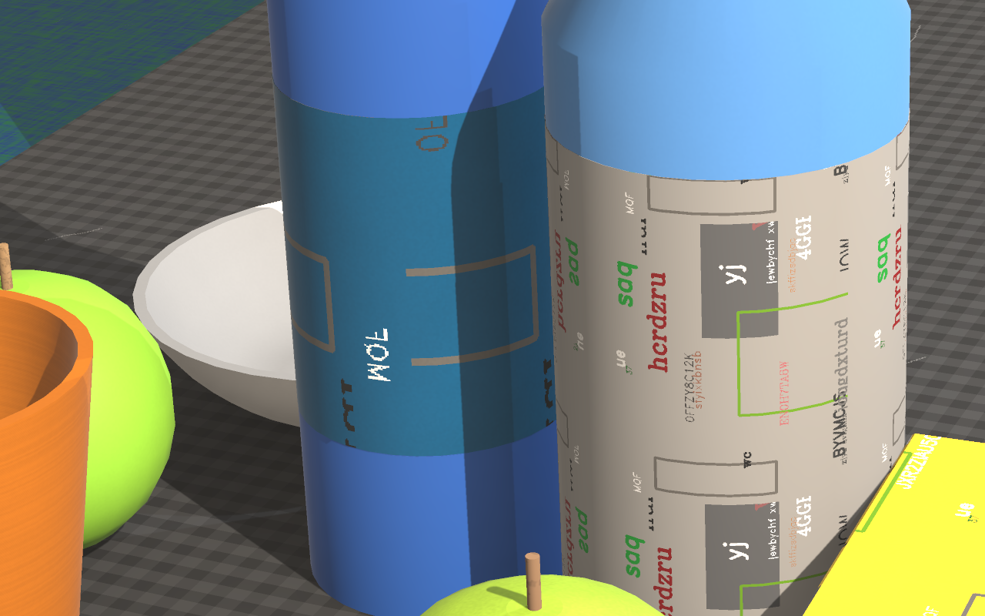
### For this image, determine the depth of the spot at pixel (328,217). Tell me briefly.
61.6 centimetres, roughly.

### Find the depth of the spot at pixel (909,409). Tell me briefly.
Close to 73.0 centimetres.

### How far does the spot at pixel (328,217) sit from the spot at pixel (193,278)? Tell me briefly.
15.7 centimetres or so.

### For the log: distance between the spot at pixel (68,202) and the spot at pixel (510,437)? Tell me briefly.
Around 27.7 centimetres, point to point.

### Taking 100 centimetres as the threshold, is the spot at pixel (193,278) beyond it from the camera?
No.

### Hey, which is nearer the camera, the spot at pixel (582,610) or the spot at pixel (68,202)? Tell me briefly.
Going with the spot at pixel (582,610).

